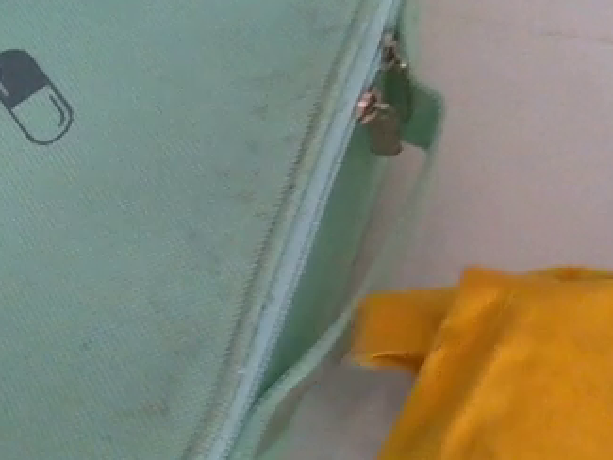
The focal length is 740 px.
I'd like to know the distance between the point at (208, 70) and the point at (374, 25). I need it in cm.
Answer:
It's about 5.0 cm.
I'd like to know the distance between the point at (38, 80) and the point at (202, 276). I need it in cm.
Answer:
It's about 9.1 cm.
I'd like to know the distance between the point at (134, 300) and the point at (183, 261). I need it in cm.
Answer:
It's about 1.7 cm.
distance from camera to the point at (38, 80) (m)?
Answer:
Looks like 0.234 m.
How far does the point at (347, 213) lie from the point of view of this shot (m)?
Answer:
0.238 m or so.
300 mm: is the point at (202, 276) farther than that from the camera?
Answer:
No.
